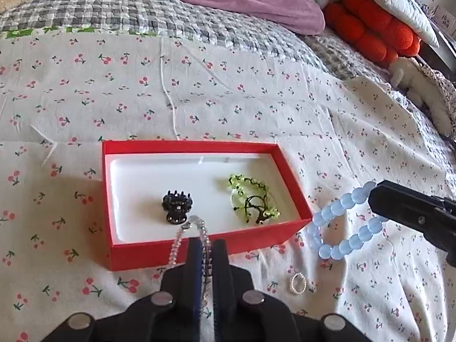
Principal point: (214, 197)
What is the 3D position of the black hair clip relative to the camera, given as x, y, z in centimetres with axes x right, y down, z forward? Answer: (-2.2, 1.9, 20.1)
